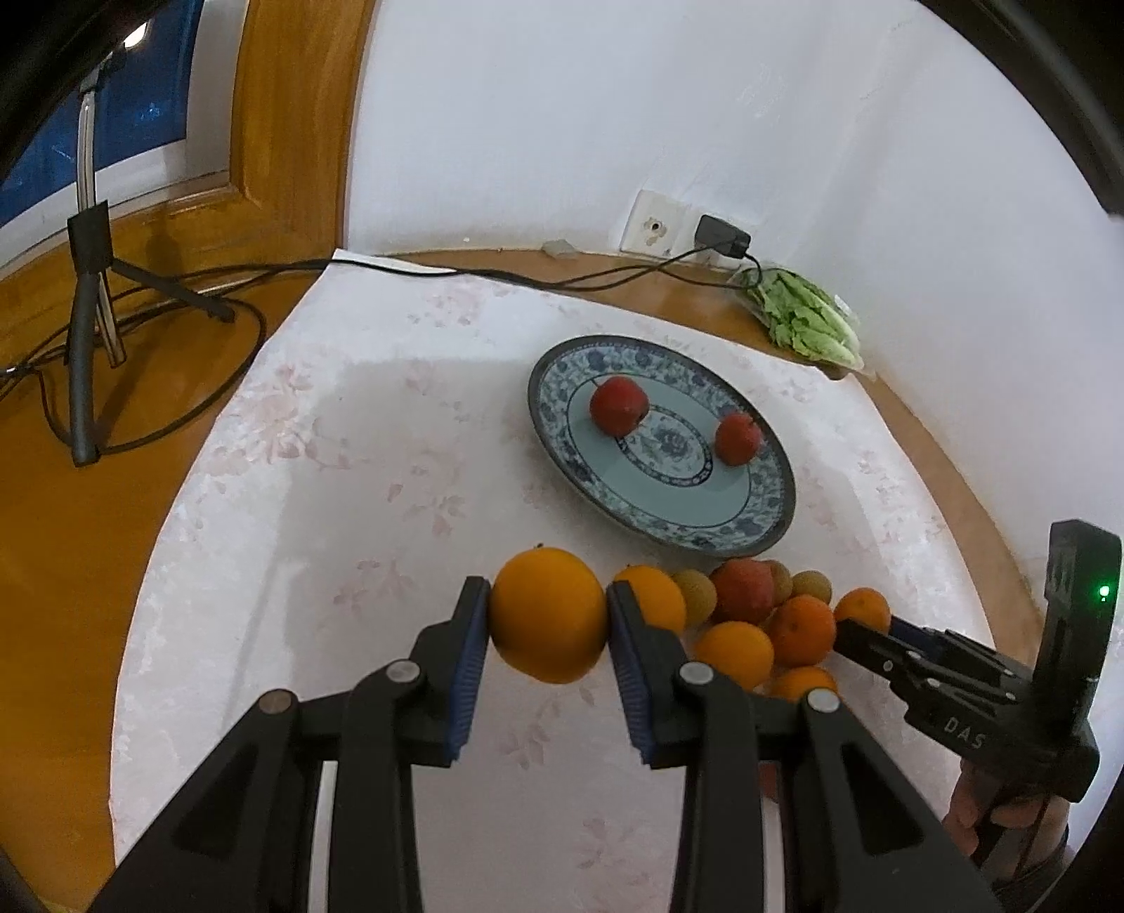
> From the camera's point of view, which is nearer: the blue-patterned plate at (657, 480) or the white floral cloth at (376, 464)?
white floral cloth
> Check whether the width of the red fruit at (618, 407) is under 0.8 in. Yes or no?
no
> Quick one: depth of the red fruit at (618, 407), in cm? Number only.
22.4
